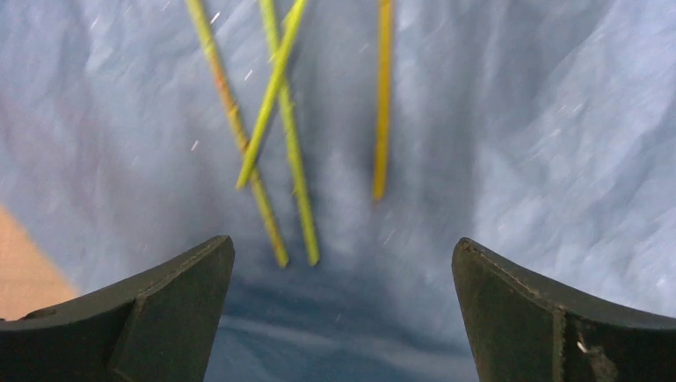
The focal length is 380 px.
Is the surface at (x=548, y=57) more in the foreground than the surface at (x=225, y=42)? Return a boolean.
Answer: true
Would you say the surface at (x=613, y=90) sits under 0.4 m away from the camera? Return a boolean.
Answer: true
Is the surface at (x=90, y=91) further away from the camera than the surface at (x=636, y=195)? Return a boolean.
Answer: true
Depth-wise, which is further back, the surface at (x=580, y=335) or the surface at (x=548, y=207)?
Answer: the surface at (x=548, y=207)
What is the distance between the surface at (x=580, y=335) and the surface at (x=548, y=57), measured point to point? [m]
Answer: approx. 0.133 m
How long would a straight line from the surface at (x=636, y=195) to the surface at (x=225, y=42) be? [m]
Answer: approx. 0.210 m
